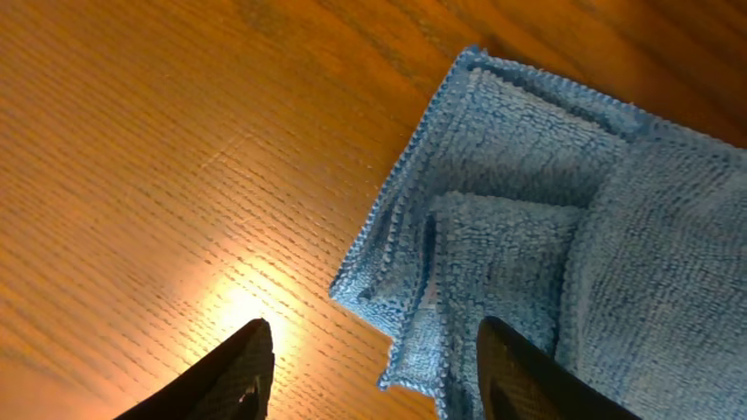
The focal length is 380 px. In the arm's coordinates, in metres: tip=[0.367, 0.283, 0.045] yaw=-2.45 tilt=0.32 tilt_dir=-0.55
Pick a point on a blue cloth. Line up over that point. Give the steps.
Blue cloth: pixel (556, 222)
Going straight down, the gripper lands at: (379, 302)
Error right in the image ≈ 0.053 m
Error up in the image ≈ 0.029 m
Image right, in the arm's axes = (cos(yaw), sin(yaw)) = (cos(-2.45), sin(-2.45)) = (-0.770, -0.638)
Image up, in the arm's axes = (-sin(yaw), cos(yaw)) = (0.638, -0.770)
Move = error right × image right + error up × image up = 0.053 × (-0.770, -0.638) + 0.029 × (0.638, -0.770) = (-0.022, -0.056) m
Target = tip + move = (0.367, 0.283) + (-0.022, -0.056) = (0.345, 0.227) m
Length of the move = √((-0.022)² + (-0.056)²) = 0.060 m
Already lined up (within 0.02 m)? 0.060 ≥ 0.02, so no
